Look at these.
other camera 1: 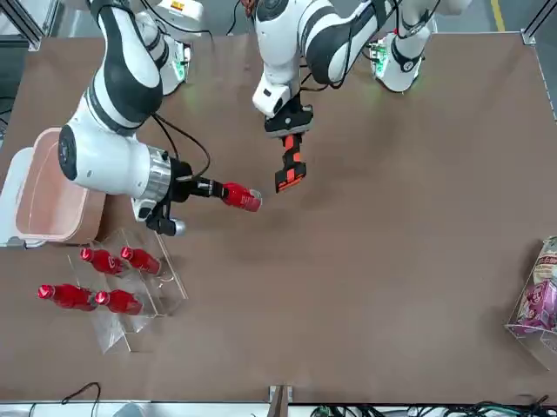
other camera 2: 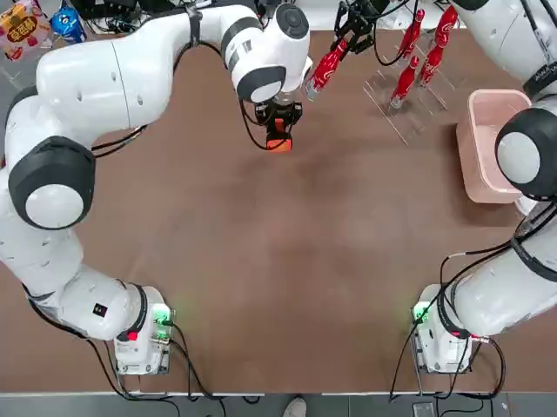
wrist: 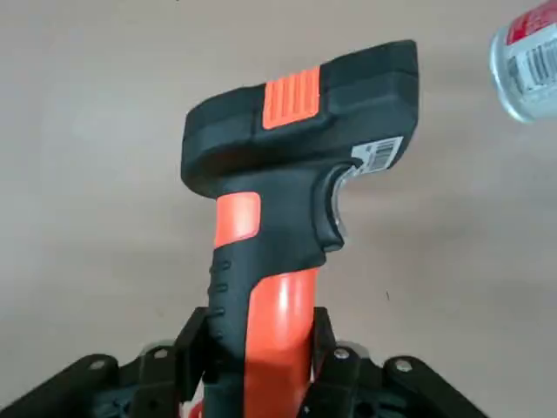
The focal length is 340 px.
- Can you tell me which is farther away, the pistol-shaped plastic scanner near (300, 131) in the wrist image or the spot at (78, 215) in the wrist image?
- The spot at (78, 215) in the wrist image
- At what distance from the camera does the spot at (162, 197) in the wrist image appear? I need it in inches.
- 16.7 in
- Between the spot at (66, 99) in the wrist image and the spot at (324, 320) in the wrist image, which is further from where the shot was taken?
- The spot at (66, 99) in the wrist image
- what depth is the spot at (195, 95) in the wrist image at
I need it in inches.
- 16.4 in
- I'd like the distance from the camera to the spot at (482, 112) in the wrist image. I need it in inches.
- 14.7 in
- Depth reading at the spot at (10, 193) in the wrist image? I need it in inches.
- 18.1 in
